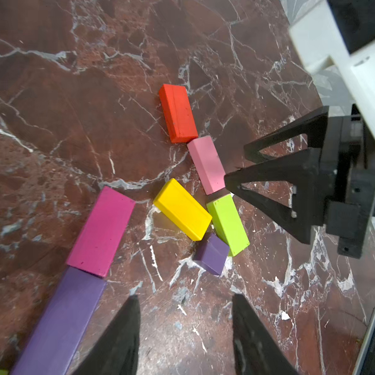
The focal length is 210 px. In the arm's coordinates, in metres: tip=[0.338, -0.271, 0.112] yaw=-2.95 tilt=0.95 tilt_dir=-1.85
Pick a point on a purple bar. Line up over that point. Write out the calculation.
Purple bar: at (63, 322)
Spot straight below the gripper: (122, 288)
Offset right in the picture ~ -0.041 m
Offset up in the picture ~ -0.016 m
Picture right, in the arm's axes = (cos(yaw), sin(yaw)) = (cos(-2.95), sin(-2.95)) = (-0.982, -0.190)
Picture up, in the arm's axes = (-sin(yaw), cos(yaw)) = (0.190, -0.982)
Move = offset right * picture right + offset up * picture up = -0.041 * (-0.982, -0.190) + (-0.016) * (0.190, -0.982) = (0.037, 0.024) m
Target = tip + move = (0.338, -0.271) + (0.037, 0.024) = (0.375, -0.247) m
Distance to move = sqrt(0.037**2 + 0.024**2) = 0.044 m
Lined up already (within 0.02 m)? 0.044 >= 0.02, so no
